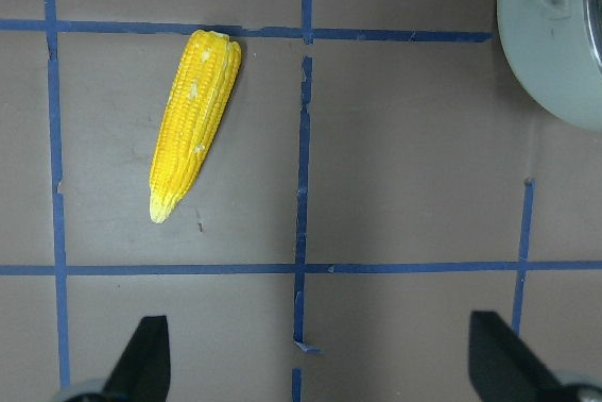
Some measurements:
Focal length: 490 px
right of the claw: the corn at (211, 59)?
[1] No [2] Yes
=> 1
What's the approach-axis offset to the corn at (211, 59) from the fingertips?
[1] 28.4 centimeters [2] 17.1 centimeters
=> 1
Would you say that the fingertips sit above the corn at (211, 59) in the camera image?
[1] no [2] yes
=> 1
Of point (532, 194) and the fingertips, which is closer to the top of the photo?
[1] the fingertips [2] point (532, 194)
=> 2
